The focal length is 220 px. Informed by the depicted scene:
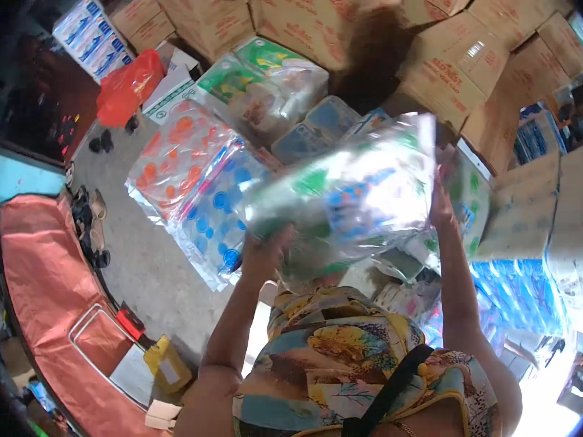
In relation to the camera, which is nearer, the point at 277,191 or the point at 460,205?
the point at 277,191

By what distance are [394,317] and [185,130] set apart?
1.987 feet

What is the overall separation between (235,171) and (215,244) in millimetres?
190

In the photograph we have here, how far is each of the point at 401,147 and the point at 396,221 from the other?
120 mm

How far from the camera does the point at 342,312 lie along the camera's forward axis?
32.6 centimetres

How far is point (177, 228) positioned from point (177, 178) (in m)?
0.151

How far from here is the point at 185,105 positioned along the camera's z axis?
1.675 feet

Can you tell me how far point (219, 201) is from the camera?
547mm

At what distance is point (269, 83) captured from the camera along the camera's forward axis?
0.793 metres

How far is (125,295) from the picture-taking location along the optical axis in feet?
4.125

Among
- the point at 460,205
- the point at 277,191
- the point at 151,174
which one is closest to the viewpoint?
the point at 277,191

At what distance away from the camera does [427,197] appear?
33.1 centimetres

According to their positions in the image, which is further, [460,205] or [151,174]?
[151,174]

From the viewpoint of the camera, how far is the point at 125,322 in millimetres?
1136

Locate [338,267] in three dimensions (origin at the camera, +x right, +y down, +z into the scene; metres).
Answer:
(0.079, 0.083, 0.365)

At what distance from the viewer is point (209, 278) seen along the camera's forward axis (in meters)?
0.505

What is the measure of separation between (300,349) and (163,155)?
1.795 feet

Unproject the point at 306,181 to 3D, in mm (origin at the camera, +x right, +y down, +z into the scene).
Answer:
(18, -44, 264)

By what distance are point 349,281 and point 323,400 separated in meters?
1.143

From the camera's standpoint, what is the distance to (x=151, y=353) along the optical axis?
3.607ft

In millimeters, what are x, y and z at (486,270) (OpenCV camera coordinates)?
(523, 143, 422)

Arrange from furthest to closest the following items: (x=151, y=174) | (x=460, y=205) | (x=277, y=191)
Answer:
(x=151, y=174), (x=460, y=205), (x=277, y=191)
